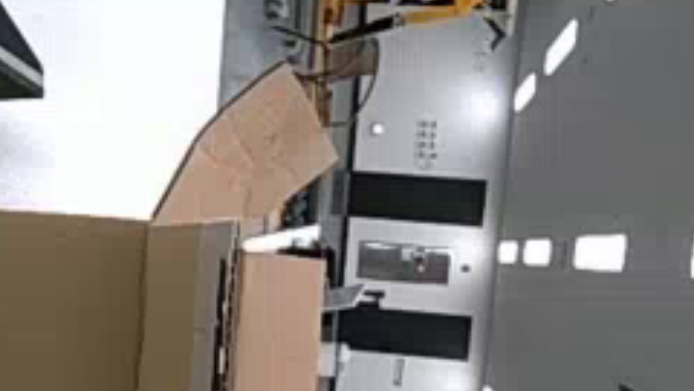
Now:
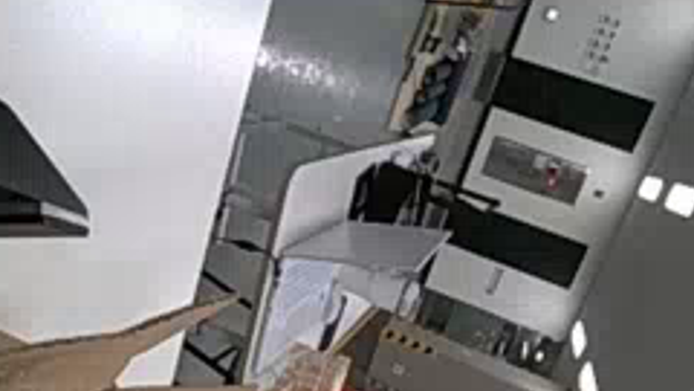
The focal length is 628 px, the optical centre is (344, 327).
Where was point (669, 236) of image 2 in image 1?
[537, 286]
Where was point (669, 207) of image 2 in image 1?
[528, 262]
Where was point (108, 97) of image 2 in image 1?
[133, 126]
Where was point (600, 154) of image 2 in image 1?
[455, 235]
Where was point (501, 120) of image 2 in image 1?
[361, 226]
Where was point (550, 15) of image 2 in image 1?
[377, 130]
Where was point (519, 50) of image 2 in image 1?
[358, 165]
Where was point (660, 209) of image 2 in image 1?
[522, 267]
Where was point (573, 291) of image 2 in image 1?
[472, 361]
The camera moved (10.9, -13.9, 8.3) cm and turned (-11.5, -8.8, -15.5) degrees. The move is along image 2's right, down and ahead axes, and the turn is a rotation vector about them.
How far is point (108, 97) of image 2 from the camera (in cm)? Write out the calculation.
Same point in image 1: (133, 126)
Lens distortion: small
With the camera's turn undone = (133, 126) rotated by (11.5, 8.8, 15.5) degrees = (302, -55)
Disparity in x = 302 - 108 = 194 px
Pixels from centre = 302 - 344 = -42 px
Depth = (focal length * move right - pixels from centre * move ahead) / disparity = (628 * 10.9 - (-42) * 8.3) / 194 = (6845.2 - (-348.6)) / 194 = 7193.8 / 194 = 37.1 cm
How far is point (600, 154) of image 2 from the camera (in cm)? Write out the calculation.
Same point in image 1: (455, 235)
Lens distortion: small
With the camera's turn undone = (455, 235) rotated by (11.5, 8.8, 15.5) degrees = (606, 145)
Disparity in y = 145 - 154 = -9 px, too small to triangulate
Depth: about 982.4 cm
